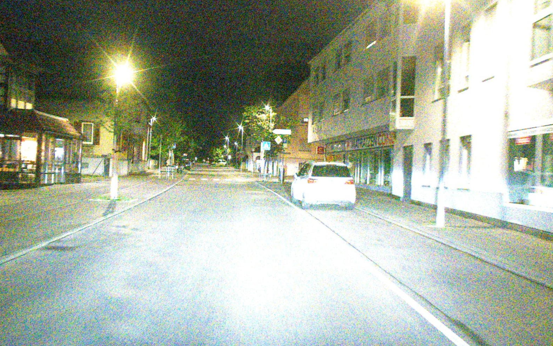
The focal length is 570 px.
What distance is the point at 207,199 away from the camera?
24.1 meters

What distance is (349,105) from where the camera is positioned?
35.0 meters

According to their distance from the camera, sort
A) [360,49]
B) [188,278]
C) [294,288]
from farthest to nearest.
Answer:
[360,49] > [188,278] > [294,288]

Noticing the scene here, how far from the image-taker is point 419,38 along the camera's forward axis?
22.7 metres

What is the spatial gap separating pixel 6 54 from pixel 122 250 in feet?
70.0

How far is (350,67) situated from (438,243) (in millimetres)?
24480

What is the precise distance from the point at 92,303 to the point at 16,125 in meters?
23.0

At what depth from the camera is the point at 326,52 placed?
41.0 meters

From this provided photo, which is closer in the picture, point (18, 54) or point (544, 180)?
point (544, 180)

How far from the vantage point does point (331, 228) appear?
13748 millimetres

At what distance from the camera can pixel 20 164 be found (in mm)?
26345

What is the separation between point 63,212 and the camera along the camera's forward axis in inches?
623

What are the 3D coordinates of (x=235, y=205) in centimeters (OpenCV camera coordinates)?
(-147, 111, 2048)

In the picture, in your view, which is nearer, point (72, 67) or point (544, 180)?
point (544, 180)

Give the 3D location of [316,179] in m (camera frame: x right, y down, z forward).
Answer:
(1.33, 0.20, 18.66)

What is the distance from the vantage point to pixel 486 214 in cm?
1541

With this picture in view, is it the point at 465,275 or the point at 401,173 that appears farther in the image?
the point at 401,173

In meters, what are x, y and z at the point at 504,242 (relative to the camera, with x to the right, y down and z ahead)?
(4.53, 1.32, 11.41)

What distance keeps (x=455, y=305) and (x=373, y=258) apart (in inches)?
123

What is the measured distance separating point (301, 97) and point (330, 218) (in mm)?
46557

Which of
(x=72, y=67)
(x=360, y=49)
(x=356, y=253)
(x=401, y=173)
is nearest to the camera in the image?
(x=356, y=253)

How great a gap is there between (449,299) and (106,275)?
177 inches

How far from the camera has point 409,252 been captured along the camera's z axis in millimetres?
10238
